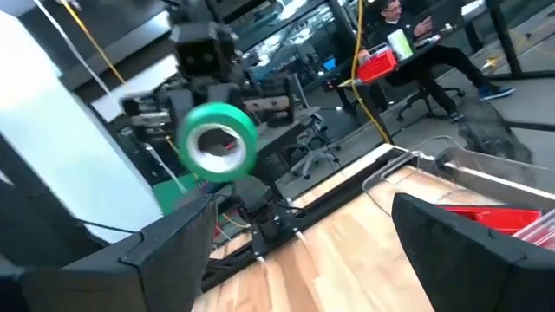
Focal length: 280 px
Report fingertip-to-green tape roll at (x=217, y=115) range. Answer: around 13.1 cm
